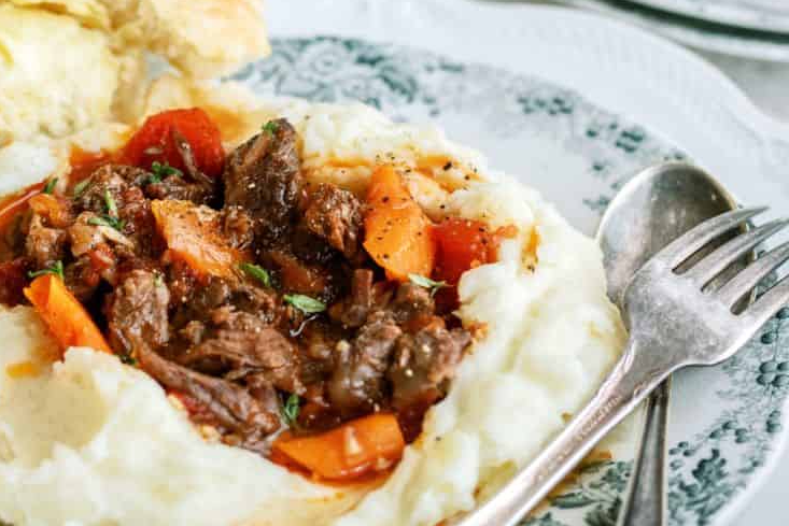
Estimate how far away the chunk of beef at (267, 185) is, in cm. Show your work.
Edges: (276, 119), (276, 239)
Real size: about 2.6 cm
Size in pixels = 239 - 119 = 120 px
Focal length: about 4270 px
Depth = focal length * real size / size in pixels = 4270 * 2.6 / 120 = 92.5 cm
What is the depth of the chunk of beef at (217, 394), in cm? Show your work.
Edges: (138, 364), (281, 425)
Real size: about 3.2 cm
Size in pixels = sqrt((281 - 138)^2 + (425 - 364)^2) = 155 px
Depth = focal length * real size / size in pixels = 4270 * 3.2 / 155 = 88.2 cm
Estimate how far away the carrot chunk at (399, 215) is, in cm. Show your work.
Edges: (387, 163), (401, 282)
Real size: about 2.6 cm
Size in pixels = sqrt((401 - 387)^2 + (282 - 163)^2) = 120 px
Depth = focal length * real size / size in pixels = 4270 * 2.6 / 120 = 92.5 cm
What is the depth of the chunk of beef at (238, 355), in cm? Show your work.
Edges: (190, 334), (300, 357)
Real size: about 2.4 cm
Size in pixels = sqrt((300 - 190)^2 + (357 - 334)^2) = 112 px
Depth = focal length * real size / size in pixels = 4270 * 2.4 / 112 = 91.5 cm
